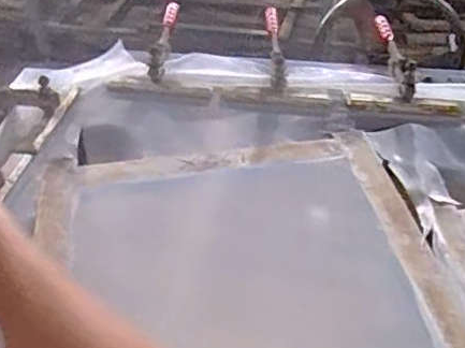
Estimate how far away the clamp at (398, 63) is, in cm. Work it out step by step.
Edge pixels: (376, 15), (412, 99)
Real size ≈ 13.1 cm
Size in the image = sqrt((412 - 376)^2 + (99 - 15)^2) = 91 px
Focal length ≈ 610 px
Distance = focal length * real size / size in the image = 610 * 13.1 / 91 = 87.8 cm
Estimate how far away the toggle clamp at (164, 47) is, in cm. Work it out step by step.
Edge pixels: (172, 1), (152, 81)
Real size ≈ 12.1 cm
Size in the image = sqrt((172 - 152)^2 + (81 - 1)^2) = 82 px
Distance = focal length * real size / size in the image = 610 * 12.1 / 82 = 90.0 cm
